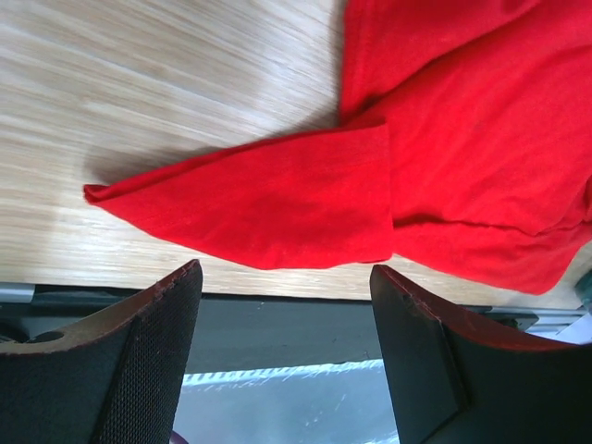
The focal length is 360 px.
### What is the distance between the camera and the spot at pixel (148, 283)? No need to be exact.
24 centimeters

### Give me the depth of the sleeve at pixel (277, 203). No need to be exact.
20 centimeters

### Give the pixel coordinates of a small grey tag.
I can't tell, because I don't see any small grey tag.

